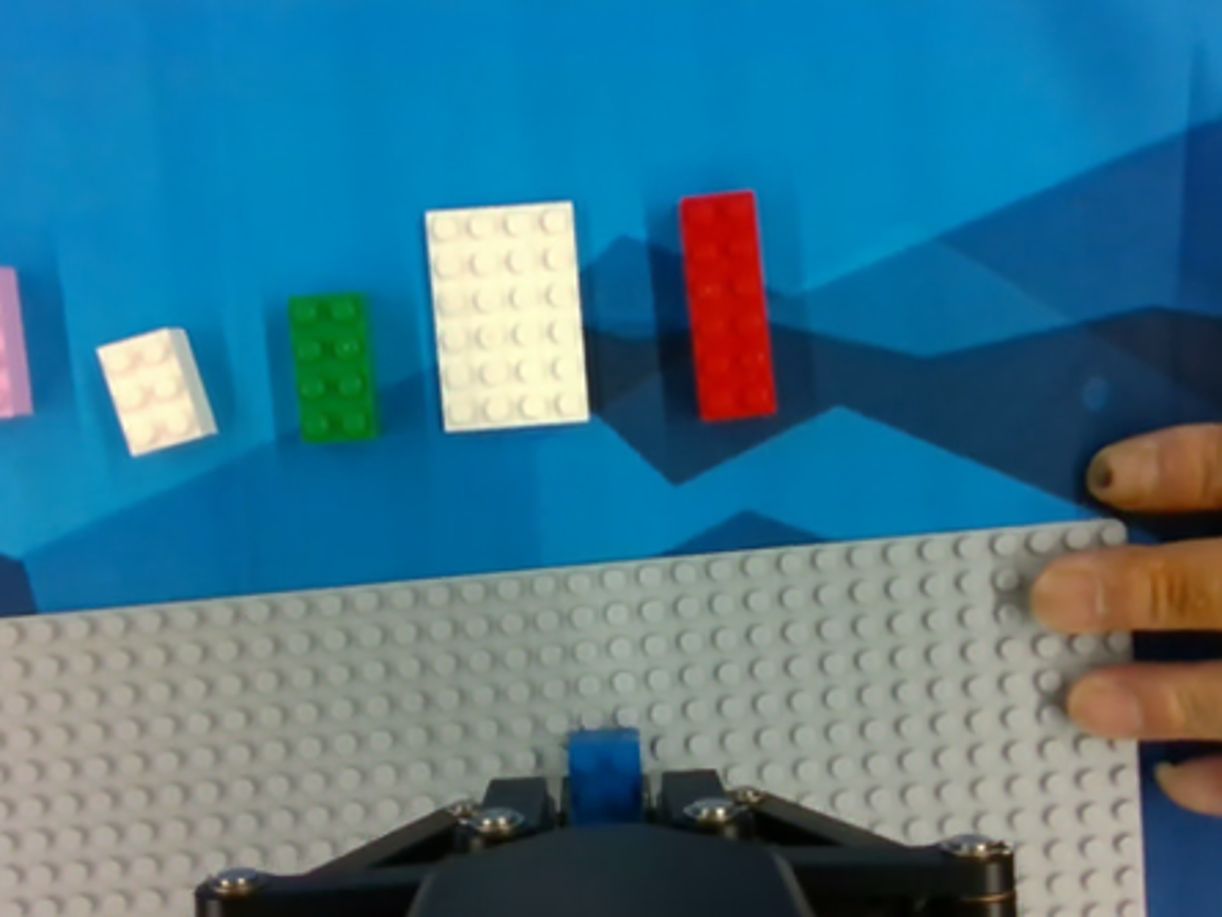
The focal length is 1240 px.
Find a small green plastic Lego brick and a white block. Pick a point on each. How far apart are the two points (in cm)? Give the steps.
Small green plastic Lego brick: at (328, 317), depth ≈ 26.5 cm
White block: at (506, 295), depth ≈ 26.9 cm
Gap across the image ≈ 3.8 cm
Depth gap = 26.9 − 26.5 = 0.4 cm
Distance = √(gap across the image² + depth gap²) = √(3.8² + 0.4²) = 3.8 cm
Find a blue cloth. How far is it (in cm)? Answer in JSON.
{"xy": [1086, 157], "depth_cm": 26.7}
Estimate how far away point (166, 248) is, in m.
0.271
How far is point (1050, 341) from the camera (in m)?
0.273
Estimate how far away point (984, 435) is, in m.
0.276
